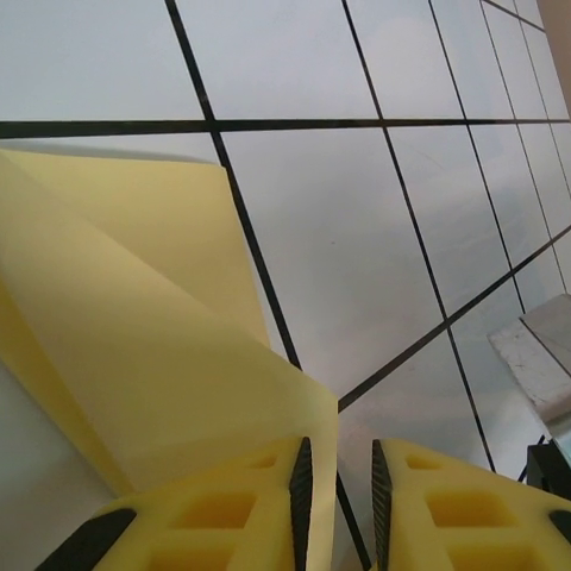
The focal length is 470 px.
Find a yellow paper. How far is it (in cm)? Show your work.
Location: (177, 391)
Edges: (88, 419), (186, 287)
Apparent size = √((186 - 88)² + (419 - 287)²) = 164 px
True size ≈ 3.9 cm
Depth = focal length · true size / apparent size = 470 · 3.9 / 164 = 11.2 cm
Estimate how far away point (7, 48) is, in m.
0.11
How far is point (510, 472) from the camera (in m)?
0.25
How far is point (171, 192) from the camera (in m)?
0.13
